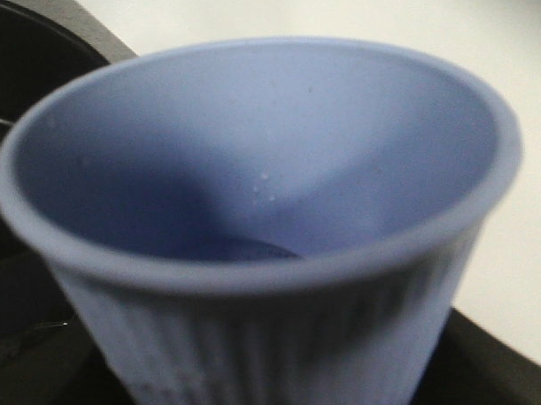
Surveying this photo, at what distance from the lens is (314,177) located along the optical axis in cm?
12.4

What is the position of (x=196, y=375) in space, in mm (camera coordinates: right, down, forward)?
(-11, 25, 63)

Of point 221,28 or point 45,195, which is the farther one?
point 221,28

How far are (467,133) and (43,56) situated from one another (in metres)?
0.244

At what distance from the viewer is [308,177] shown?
0.410 ft

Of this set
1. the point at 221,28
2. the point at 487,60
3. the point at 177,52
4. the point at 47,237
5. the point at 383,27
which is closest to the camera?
the point at 47,237

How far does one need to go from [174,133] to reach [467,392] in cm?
8.5

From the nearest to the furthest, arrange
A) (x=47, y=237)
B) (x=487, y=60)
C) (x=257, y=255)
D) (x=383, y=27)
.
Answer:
(x=47, y=237), (x=257, y=255), (x=487, y=60), (x=383, y=27)

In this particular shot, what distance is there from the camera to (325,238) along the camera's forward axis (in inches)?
5.16

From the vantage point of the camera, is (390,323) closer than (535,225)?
Yes

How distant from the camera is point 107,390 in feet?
0.271

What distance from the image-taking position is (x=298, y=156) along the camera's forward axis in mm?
122

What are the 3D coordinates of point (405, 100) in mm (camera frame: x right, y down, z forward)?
(32, -24, 101)

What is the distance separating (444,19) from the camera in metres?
0.308

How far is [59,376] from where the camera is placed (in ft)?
0.234

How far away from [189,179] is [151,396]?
0.060 meters

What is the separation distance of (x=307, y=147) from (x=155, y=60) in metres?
0.045

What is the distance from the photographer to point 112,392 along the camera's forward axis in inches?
3.31

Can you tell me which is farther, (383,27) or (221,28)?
(221,28)

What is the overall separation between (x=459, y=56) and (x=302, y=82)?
0.251 metres

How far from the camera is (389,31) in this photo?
13.07 inches

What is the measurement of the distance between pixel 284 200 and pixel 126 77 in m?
0.056

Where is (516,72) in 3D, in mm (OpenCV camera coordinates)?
(171, -90, 300)
